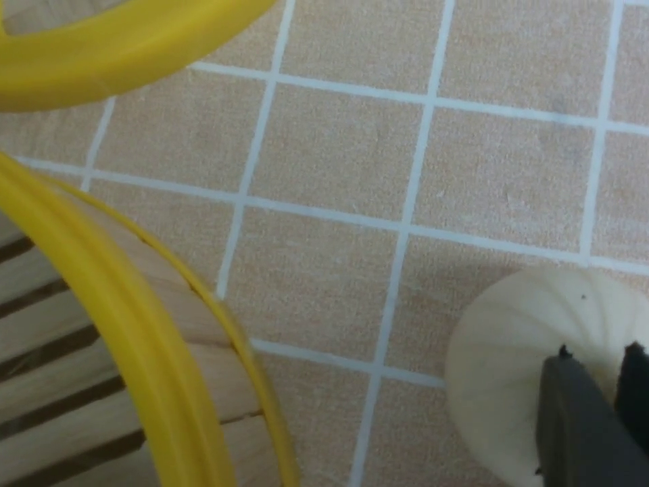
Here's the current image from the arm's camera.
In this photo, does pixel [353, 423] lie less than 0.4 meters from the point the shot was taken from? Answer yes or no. yes
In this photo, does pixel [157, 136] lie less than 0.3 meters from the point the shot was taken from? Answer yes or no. yes
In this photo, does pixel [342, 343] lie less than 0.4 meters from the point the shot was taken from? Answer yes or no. yes
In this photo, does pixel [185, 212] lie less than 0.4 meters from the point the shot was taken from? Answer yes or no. yes
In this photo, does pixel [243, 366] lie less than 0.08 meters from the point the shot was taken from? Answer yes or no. no
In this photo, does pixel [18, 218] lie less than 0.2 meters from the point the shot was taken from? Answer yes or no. yes
